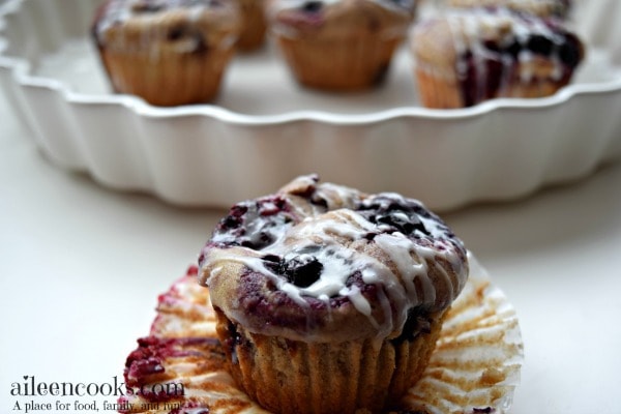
Before I go further, how long is the muffin near (491, 57)? (Unit: cm) 6.7 centimeters.
What does the muffin top near (331, 265) measure lengthwise? (Unit: cm) 7.3 centimeters.
Which is farther away in this picture, the muffin top near (331, 265) or the muffin near (491, 57)? The muffin.
